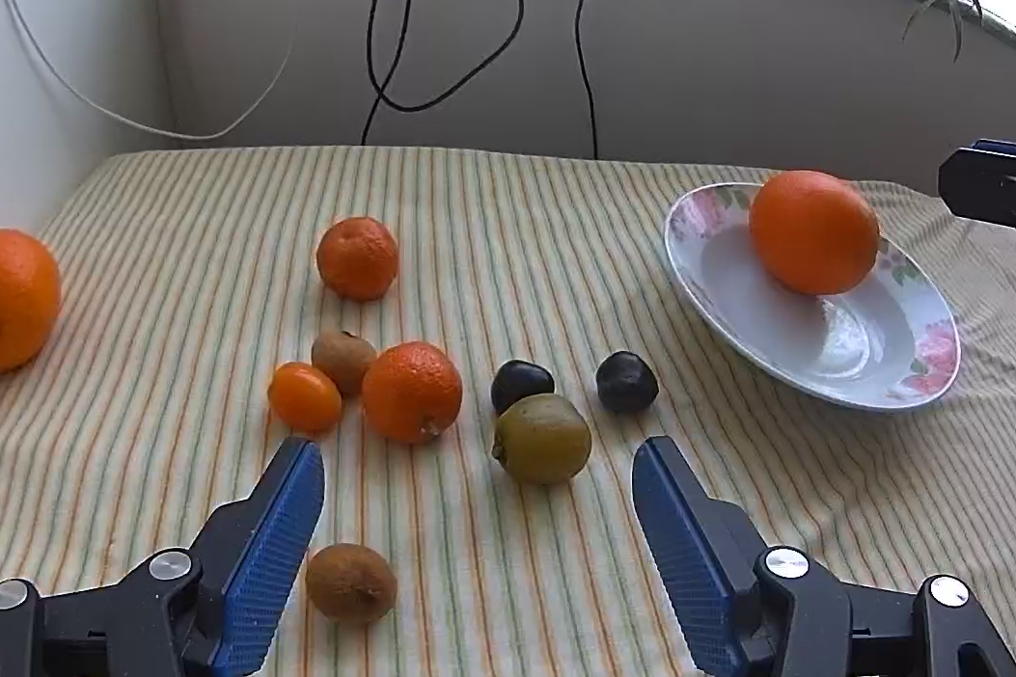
Q: Which way would a fan aimed from the fuzzy brown oval fruit at <353, 585> at the green-brown fruit at <540, 437> push the air, right or left as seen by the camera?
A: right
Q: If the gripper were lined up over the green-brown fruit at <540, 437> but meant to reach the fuzzy brown oval fruit at <353, 585>, which way should it shift in the image, left or right?
A: left
Q: Sliding a ruler held flat across the picture from its bottom edge upward, which of the green-brown fruit at <540, 437> or the fuzzy brown oval fruit at <353, 585> does the ruler reach first?
A: the fuzzy brown oval fruit
Q: To drag a selection box from the center of the green-brown fruit at <540, 437> to the center of the fuzzy brown oval fruit at <353, 585> in top-origin pixel coordinates, would the y displacement be negative or positive?
A: positive
